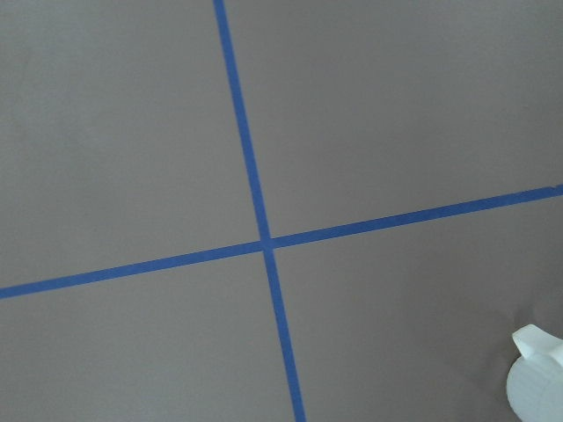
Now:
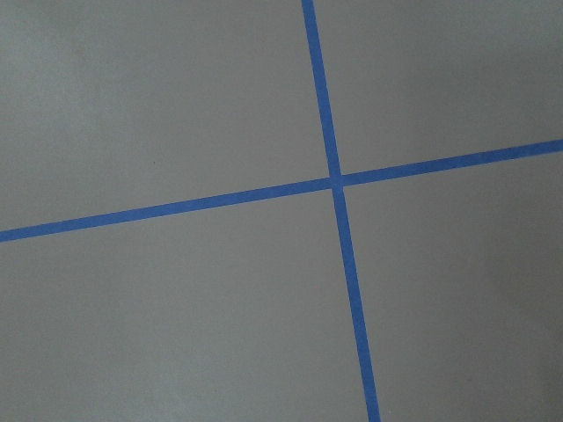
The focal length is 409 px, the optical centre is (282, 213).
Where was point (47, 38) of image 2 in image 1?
out of view
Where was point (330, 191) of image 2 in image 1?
[261, 253]
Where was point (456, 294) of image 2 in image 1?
[376, 344]
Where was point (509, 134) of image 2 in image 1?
[419, 198]
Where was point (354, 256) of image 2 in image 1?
[284, 312]
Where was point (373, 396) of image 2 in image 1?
out of view
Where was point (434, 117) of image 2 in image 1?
[352, 184]
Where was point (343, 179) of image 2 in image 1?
[272, 242]
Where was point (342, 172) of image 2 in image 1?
[271, 236]
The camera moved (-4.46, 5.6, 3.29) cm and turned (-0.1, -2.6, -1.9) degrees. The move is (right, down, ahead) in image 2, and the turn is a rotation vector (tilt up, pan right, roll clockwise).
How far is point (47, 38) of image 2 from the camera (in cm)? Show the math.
Same point in image 1: out of view, so can't triangulate
Estimated depth ≈ 37.7 cm
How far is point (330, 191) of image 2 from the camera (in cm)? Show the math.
Same point in image 1: (261, 253)
Lens distortion: small
Corrected for the turn = (261, 253) rotated by (0.1, 2.6, 1.9) degrees = (278, 252)
Parallax in y = 252 − 191 = 61 px
Pixels from centre = 252 − 213 = 39 px
Depth = (focal length × move down − pixels from centre × move ahead) / parallax = (409 × 5.6 − 39 × 3.29) / 61 = (2290.4 − 128.31) / 61 = 2162.09 / 61 = 35.4 cm
